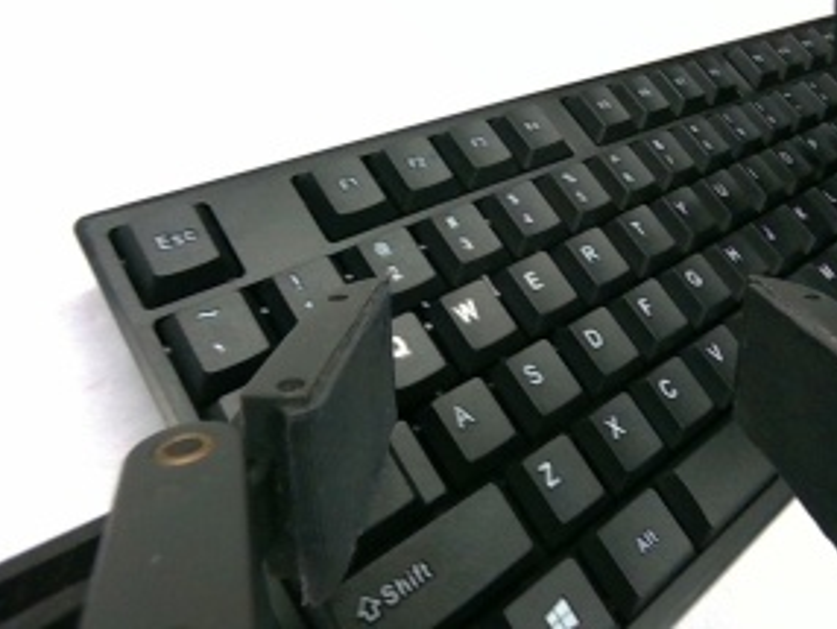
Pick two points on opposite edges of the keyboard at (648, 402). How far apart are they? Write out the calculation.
Real span ≈ 13.9 cm
Endpoints: (563, 85), (700, 591)
Span in the image = √((700 − 563)² + (591 − 85)²) = 524 px
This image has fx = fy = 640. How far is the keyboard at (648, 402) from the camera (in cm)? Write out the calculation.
Distance = focal length × real span ÷ span in the image = 640 × 13.9 ÷ 524 = 17.0 cm
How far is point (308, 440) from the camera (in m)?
0.068
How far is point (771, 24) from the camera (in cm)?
30.4
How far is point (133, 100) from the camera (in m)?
0.162
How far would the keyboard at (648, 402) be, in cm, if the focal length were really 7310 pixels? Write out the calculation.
Distance = focal length × real span ÷ span in the image = 7310 × 13.9 ÷ 524 = 193.9 cm
